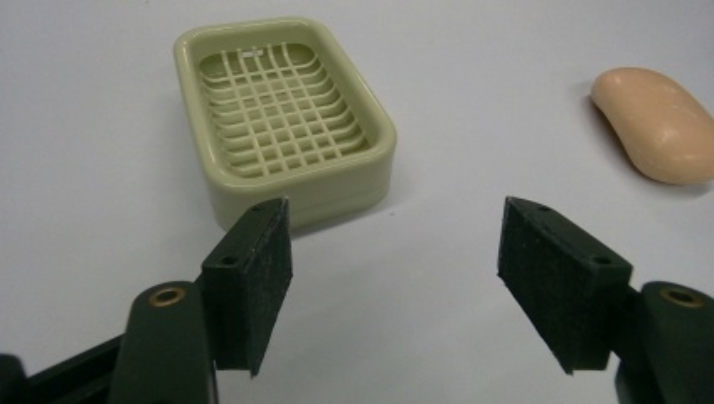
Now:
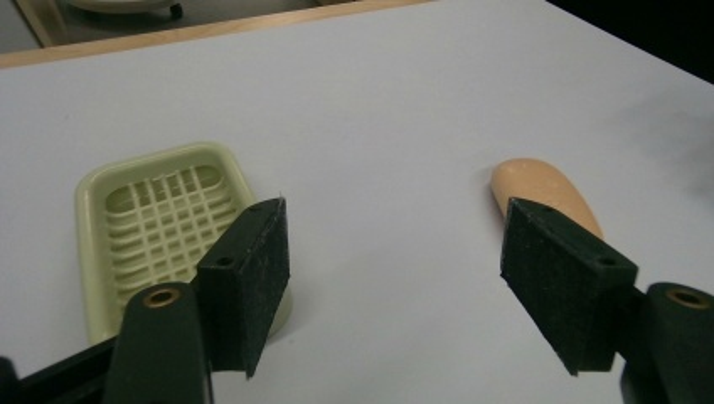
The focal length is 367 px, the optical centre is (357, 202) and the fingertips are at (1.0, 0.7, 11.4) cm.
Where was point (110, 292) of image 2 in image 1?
[225, 163]
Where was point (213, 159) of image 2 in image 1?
[307, 37]
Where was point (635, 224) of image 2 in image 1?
out of view
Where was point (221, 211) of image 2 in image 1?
[321, 97]
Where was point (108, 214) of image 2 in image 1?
[205, 80]
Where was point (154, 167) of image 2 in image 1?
[246, 37]
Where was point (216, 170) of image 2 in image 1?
[310, 51]
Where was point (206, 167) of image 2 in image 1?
[298, 45]
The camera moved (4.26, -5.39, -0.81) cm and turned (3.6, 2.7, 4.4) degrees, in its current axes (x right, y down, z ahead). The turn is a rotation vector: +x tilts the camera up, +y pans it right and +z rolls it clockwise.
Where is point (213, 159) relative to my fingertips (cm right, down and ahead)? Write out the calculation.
Match in image 1: (307, 37)
Lens distortion: small
Corrected for the turn = (307, 37) rotated by (-3.6, -2.7, -4.4) degrees = (279, 68)
Shift in y = 68 - 159 = -91 px
Pixels from centre = 68 - 202 = -134 px
Depth = (focal length × move down - pixels from centre × move ahead) / shift = (367 × (-5.39) - (-134) × (-0.81)) / (-91) = (-1978.13 - 108.54) / (-91) = -2086.67 / (-91) = 22.9 cm
Right of the camera = (x - centre x) × depth / focal length = (213 - 357) × 22.9 / 367 = -9.0 cm
Down from the camera = (y - centre y) × depth / focal length = (159 - 202) × 22.9 / 367 = -2.7 cm
From the fingertips = (right, down, depth) - fingertips = (-9.0, -2.7, 22.9) - (1.0, 0.7, 11.4) = (-10.0, -3.4, 11.5) cm
Between the fingers? no
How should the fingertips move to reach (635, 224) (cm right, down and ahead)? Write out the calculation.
Match in image 1: out of view, so can't triangulate
Estimated depth ≈ 25.5 cm
Right of the camera ≈ 19.6 cm
Down from the camera ≈ 1.6 cm
From the fingertips = (right, down, depth) - fingertips = (19.6, 1.6, 25.5) - (1.0, 0.7, 11.4) = (18.6, 0.9, 14.1) cm
Between the fingers? no
